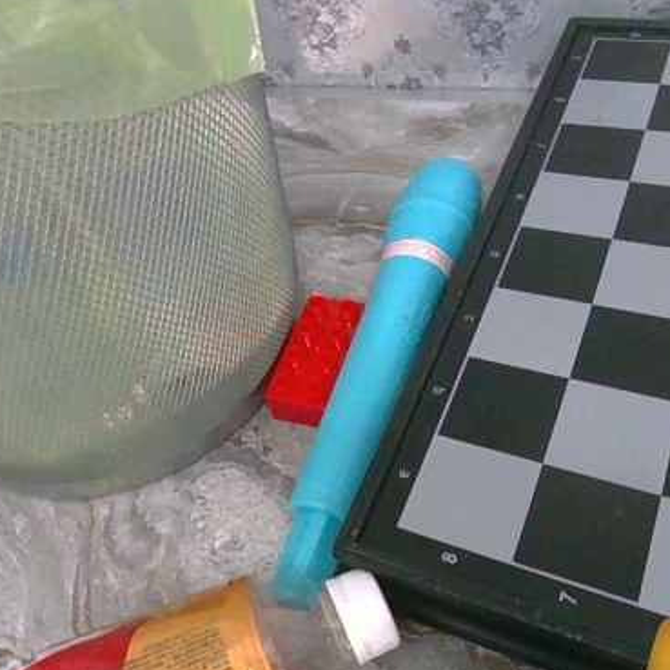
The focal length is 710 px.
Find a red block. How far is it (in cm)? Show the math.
Location: (315, 360)
Opposite edges: (285, 422), (336, 300)
Size in pixels = sqrt((336 - 285)^2 + (422 - 300)^2) = 132 px
Actual size ≈ 6.6 cm
Depth = focal length * actual size / size in pixels = 710 * 6.6 / 132 = 35.5 cm
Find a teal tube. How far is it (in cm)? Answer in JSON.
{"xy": [384, 356], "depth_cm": 30.9}
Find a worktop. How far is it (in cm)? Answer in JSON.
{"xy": [138, 523], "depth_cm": 32.5}
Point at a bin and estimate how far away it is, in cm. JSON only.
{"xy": [59, 302], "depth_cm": 23.5}
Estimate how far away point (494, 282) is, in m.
0.31
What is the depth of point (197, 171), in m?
0.25
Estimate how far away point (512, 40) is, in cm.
45.8
